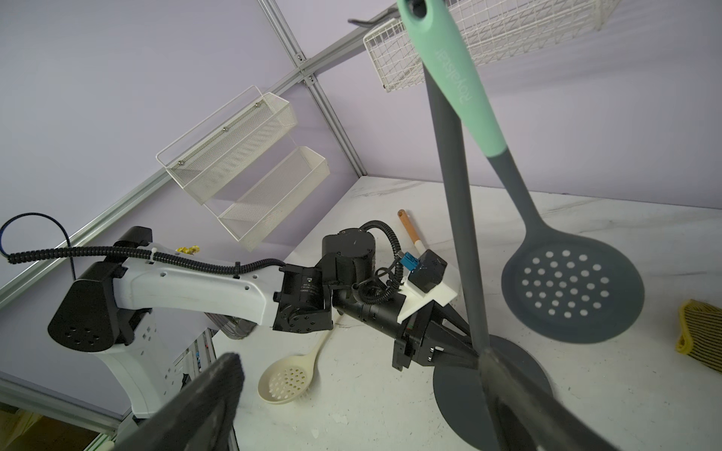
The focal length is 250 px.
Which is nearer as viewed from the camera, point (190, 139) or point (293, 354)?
point (293, 354)

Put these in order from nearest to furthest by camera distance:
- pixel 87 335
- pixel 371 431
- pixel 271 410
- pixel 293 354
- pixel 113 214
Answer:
pixel 87 335, pixel 371 431, pixel 271 410, pixel 293 354, pixel 113 214

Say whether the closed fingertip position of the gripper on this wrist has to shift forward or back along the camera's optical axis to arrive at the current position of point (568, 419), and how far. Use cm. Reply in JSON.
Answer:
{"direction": "back", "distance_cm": 3.4}

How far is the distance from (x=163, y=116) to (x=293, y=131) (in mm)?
344

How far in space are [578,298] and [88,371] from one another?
3.322 feet

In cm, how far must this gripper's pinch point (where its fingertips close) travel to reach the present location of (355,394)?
40.1

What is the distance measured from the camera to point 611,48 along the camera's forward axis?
33.4cm

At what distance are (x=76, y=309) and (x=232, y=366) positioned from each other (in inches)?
12.60

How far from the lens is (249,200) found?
763 mm

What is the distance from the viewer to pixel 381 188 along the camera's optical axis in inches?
33.07

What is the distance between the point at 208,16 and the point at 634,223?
98.7 centimetres

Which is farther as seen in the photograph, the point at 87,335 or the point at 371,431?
the point at 371,431

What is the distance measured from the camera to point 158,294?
0.294 m

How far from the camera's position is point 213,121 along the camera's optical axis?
701mm

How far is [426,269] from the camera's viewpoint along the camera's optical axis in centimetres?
25.7

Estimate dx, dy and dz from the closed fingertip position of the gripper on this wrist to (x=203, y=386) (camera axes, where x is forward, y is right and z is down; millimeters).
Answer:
(-20, -46, -4)

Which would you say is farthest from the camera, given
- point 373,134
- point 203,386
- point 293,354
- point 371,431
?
point 373,134

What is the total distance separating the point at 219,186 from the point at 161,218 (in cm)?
19.4

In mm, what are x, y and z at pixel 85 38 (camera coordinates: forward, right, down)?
(540, -581, -362)

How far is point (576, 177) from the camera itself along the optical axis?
46.6 centimetres

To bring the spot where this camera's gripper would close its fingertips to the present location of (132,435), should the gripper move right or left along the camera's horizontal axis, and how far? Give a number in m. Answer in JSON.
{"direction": "left", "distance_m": 0.054}

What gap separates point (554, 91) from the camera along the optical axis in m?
0.407

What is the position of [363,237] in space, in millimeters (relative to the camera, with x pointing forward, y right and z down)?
(321, 9, 20)

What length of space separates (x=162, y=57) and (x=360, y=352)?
0.783 meters

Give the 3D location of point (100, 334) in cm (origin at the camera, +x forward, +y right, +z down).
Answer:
(29.4, -29.8, 12.5)

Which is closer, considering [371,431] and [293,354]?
[371,431]

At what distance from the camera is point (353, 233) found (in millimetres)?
328
